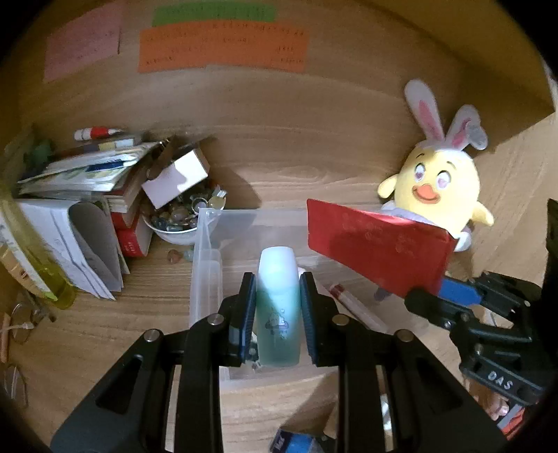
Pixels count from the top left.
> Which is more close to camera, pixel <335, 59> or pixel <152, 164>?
Pixel <152, 164>
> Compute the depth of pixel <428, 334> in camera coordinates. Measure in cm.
19.8 centimeters
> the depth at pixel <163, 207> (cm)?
22.2 centimeters
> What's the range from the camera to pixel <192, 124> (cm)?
23.8 centimeters
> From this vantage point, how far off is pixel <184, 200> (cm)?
23.1 centimeters
